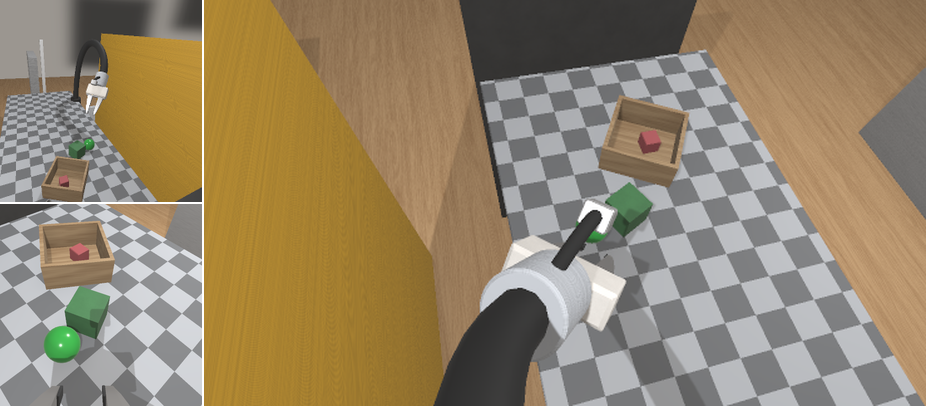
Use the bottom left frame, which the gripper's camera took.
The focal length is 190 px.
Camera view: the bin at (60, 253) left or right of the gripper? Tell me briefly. Easy: left.
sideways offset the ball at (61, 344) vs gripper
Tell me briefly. Something like 3.8 cm left.
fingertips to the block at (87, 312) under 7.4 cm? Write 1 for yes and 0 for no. 0
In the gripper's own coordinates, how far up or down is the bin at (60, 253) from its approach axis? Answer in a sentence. Jog 16.9 cm up.
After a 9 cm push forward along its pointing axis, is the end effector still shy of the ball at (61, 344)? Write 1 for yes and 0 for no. 1
